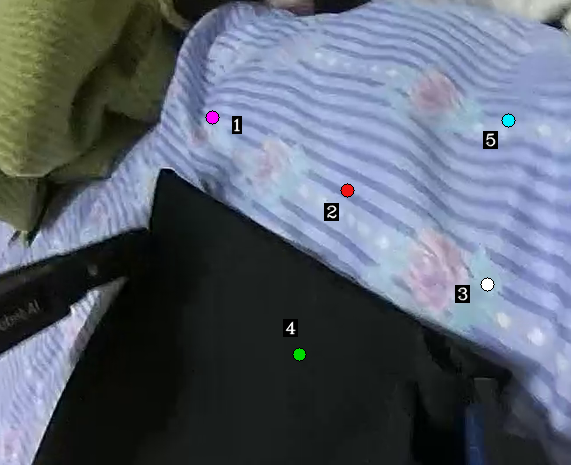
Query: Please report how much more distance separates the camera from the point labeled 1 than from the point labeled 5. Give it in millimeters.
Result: 121 millimetres.
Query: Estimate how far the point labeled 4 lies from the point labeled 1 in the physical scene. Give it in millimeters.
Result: 152 millimetres.
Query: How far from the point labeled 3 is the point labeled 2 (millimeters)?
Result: 60 millimetres.
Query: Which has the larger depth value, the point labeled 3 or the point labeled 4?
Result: The point labeled 4.
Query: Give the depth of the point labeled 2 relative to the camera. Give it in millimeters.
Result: 167 millimetres.
